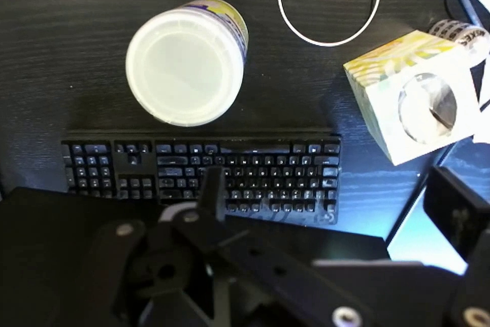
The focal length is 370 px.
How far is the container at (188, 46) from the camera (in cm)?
32.6
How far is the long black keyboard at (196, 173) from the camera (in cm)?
57.3
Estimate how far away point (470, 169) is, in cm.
61.6
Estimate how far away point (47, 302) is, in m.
0.381
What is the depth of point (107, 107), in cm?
57.4
